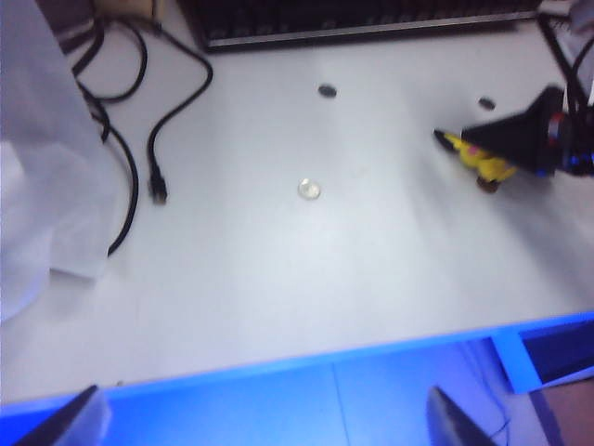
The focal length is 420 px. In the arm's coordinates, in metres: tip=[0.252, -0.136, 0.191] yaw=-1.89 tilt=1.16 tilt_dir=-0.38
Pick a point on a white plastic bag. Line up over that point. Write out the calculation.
White plastic bag: pixel (58, 190)
Going straight down, the gripper lands: below the picture
Offset right in the picture ≈ -0.134 m
Offset up in the picture ≈ 0.154 m
Picture right, in the arm's axes = (cos(yaw), sin(yaw)) = (cos(-1.89), sin(-1.89)) = (-0.314, -0.949)
Picture up, in the arm's axes = (-sin(yaw), cos(yaw)) = (0.949, -0.314)
Move = offset right × picture right + offset up × picture up = -0.134 × (-0.314, -0.949) + 0.154 × (0.949, -0.314) = (0.188, 0.079) m
New position = tip + move = (0.252, -0.136) + (0.188, 0.079) = (0.440, -0.057) m
Distance to move = √(0.188² + 0.079²) = 0.204 m
Lined up before the move (within 0.02 m)? 0.204 ≥ 0.02, so no
